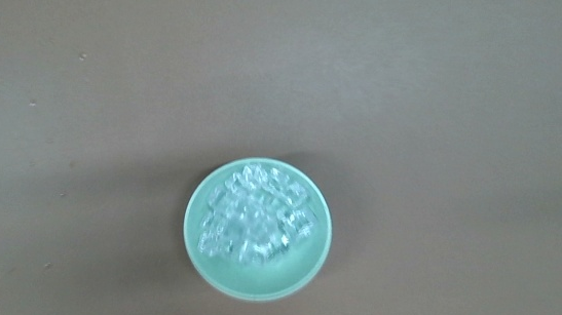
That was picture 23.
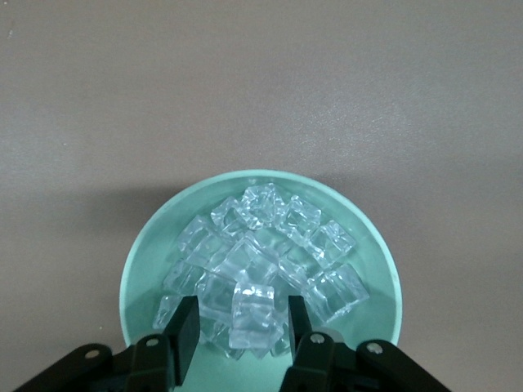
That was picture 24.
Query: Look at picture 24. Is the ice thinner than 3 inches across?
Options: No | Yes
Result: Yes
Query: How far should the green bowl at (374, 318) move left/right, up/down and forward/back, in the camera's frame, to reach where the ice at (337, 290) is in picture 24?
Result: Left 0.6 inches, then up 0.4 inches, then forward 0.6 inches
